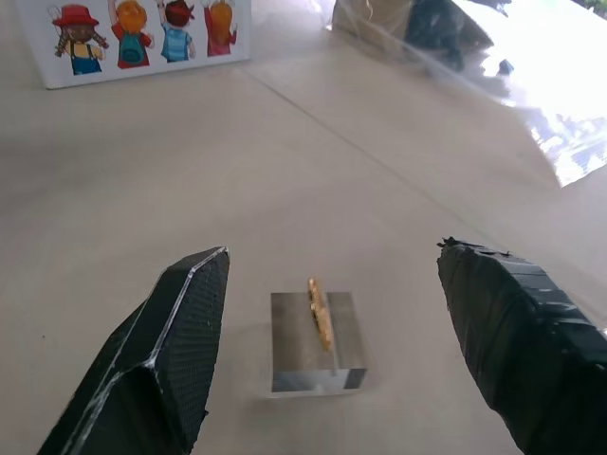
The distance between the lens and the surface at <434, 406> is 13.0 centimeters.
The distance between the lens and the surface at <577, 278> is 18.2 centimeters.
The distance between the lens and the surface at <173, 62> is 30.6 centimeters.
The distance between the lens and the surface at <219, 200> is 20.0 centimeters.
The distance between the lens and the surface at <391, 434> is 12.3 centimeters.
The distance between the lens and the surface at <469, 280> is 8.5 centimeters.
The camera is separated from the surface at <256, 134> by 25.3 centimeters.
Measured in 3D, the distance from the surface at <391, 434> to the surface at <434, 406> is 1.9 centimeters.
